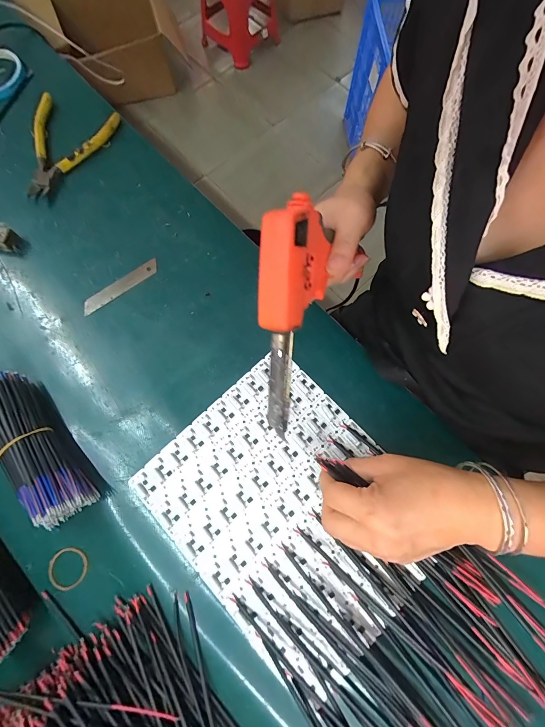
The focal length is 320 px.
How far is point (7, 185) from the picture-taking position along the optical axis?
370 millimetres

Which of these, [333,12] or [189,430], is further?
[333,12]

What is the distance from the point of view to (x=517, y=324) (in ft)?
0.558

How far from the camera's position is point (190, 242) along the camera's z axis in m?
0.370

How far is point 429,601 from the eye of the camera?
0.889ft

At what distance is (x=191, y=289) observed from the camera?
1.152 ft

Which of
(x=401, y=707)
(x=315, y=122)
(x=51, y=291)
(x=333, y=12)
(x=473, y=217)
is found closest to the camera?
(x=473, y=217)

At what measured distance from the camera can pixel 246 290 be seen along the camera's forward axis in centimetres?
35.0

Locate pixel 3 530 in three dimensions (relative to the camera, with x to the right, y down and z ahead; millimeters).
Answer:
(-243, 151, 286)

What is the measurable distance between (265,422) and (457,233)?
22.0 centimetres

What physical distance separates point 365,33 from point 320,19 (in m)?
0.823

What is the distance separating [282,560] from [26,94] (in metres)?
0.641

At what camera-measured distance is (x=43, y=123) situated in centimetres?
37.1

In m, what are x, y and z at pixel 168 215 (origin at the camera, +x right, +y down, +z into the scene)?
(-0.122, -0.175, 0.373)

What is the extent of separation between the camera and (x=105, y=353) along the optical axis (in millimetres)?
328

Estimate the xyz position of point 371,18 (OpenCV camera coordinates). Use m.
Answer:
(0.342, -1.188, 1.086)

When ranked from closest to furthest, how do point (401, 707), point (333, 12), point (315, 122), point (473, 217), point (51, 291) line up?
1. point (473, 217)
2. point (401, 707)
3. point (51, 291)
4. point (315, 122)
5. point (333, 12)

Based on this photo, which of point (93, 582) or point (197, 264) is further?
point (197, 264)

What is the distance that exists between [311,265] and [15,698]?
0.389 m

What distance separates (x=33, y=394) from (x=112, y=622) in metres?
0.216

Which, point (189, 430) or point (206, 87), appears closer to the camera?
point (189, 430)

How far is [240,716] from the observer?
0.831ft

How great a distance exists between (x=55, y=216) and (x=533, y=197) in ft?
1.455
